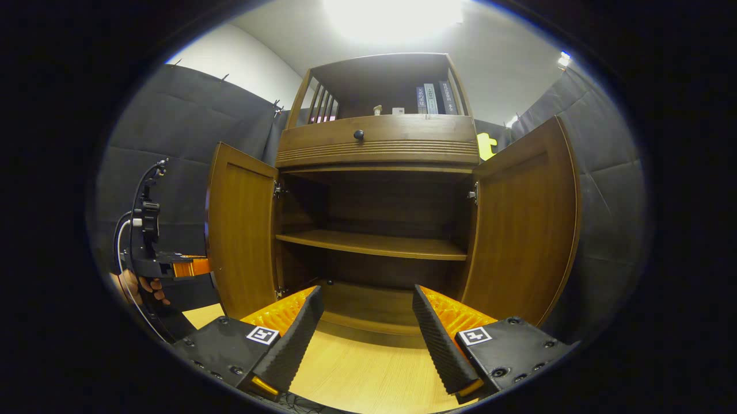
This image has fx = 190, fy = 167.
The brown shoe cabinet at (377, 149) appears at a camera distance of 40.1 centimeters.
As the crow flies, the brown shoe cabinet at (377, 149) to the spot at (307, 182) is 34.9 centimeters.
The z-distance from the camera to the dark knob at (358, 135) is 40.0 centimeters.
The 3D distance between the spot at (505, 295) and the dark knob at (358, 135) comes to 46.6 centimeters.
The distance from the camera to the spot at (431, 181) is 54.6 centimeters.
